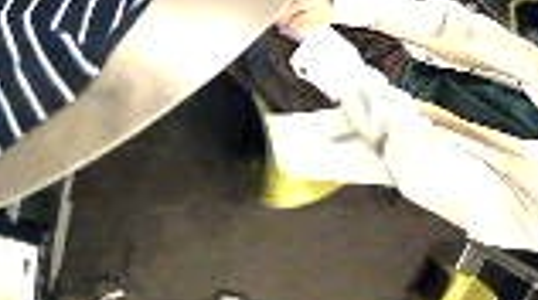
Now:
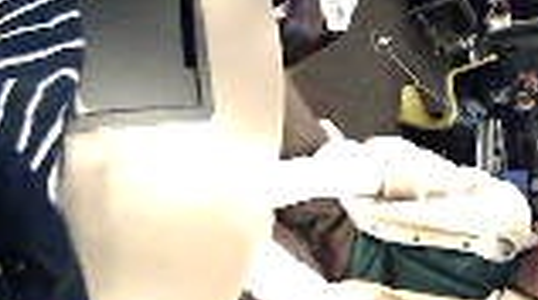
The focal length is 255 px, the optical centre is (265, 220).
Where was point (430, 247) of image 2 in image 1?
[485, 79]
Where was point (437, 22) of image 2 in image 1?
out of view
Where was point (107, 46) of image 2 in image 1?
out of view
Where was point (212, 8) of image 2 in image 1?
out of view
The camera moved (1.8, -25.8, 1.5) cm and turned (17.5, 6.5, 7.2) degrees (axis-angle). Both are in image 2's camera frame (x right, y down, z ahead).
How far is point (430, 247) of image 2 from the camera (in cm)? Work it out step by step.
Match in image 1: (485, 79)
Lens distortion: too large to triangulate
Depth ≈ 47.4 cm
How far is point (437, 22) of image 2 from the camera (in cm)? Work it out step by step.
Match in image 1: out of view, so can't triangulate
Depth ≈ 202.1 cm
